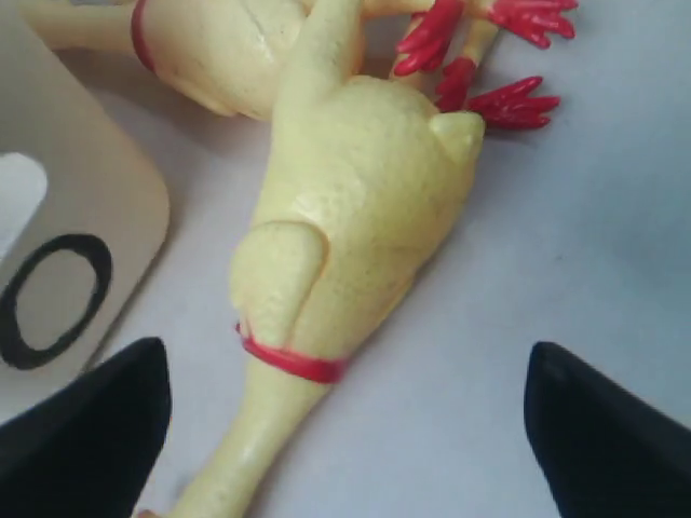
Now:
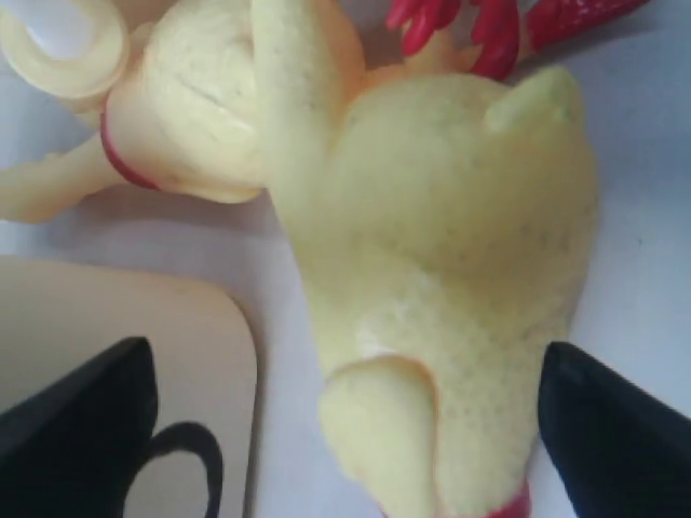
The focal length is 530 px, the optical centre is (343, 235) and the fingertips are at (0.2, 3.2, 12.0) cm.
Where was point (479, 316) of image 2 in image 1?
[373, 220]
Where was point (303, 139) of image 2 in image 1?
[321, 76]
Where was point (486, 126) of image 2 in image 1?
[430, 125]
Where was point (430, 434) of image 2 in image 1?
[309, 285]
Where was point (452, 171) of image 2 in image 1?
[403, 133]
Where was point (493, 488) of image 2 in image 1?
[331, 338]
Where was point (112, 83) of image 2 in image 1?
out of view
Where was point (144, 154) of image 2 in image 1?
[166, 38]
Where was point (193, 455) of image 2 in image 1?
[91, 268]
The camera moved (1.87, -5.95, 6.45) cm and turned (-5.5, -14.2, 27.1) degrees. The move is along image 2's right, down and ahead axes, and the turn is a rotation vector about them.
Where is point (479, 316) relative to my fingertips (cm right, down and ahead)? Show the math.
In image 1: (373, 220)
Lens distortion: small
Without the rotation = (373, 220) rotated by (5.5, 14.2, -27.1) degrees = (482, 124)
Disparity in y = 124 − 316 = -192 px
Pixels from centre = 124 − 235 = -111 px
Depth = (focal length × move down − pixels from centre × move ahead) / disparity = (530 × (-5.95) − (-111) × 6.45) / (-192) = (-3153.5 − (-715.95)) / (-192) = -2437.55 / (-192) = 12.7 cm
Right of the camera = (x − centre x) × depth / focal length = (479 − 343) × 12.7 / 530 = 3.3 cm
Down from the camera = (y − centre y) × depth / focal length = (316 − 235) × 12.7 / 530 = 1.9 cm
Offset = (right, down, depth) − fingertips = (3.3, 1.9, 12.7) − (0.2, 3.2, 12.0) = (3.1, -1.3, 0.7) cm
Would closing now pinch that exact spot? maybe
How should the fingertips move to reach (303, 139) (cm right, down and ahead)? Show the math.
In image 1: (321, 76)
Lens distortion: small
Without the rotation = (321, 76) rotated by (5.5, 14.2, -27.1) degrees = (365, 18)
Disparity in y = 18 − 139 = -121 px
Pixels from centre = 18 − 235 = -217 px
Depth = (focal length × move down − pixels from centre × move ahead) / disparity = (530 × (-5.95) − (-217) × 6.45) / (-121) = (-3153.5 − (-1399.65)) / (-121) = -1753.85 / (-121) = 14.5 cm
Right of the camera = (x − centre x) × depth / focal length = (303 − 343) × 14.5 / 530 = -1.1 cm
Down from the camera = (y − centre y) × depth / focal length = (139 − 235) × 14.5 / 530 = -2.6 cm
Offset = (right, down, depth) − fingertips = (-1.1, -2.6, 14.5) − (0.2, 3.2, 12.0) = (-1.3, -5.8, 2.5) cm
Would closing now pinch that exact spot? no
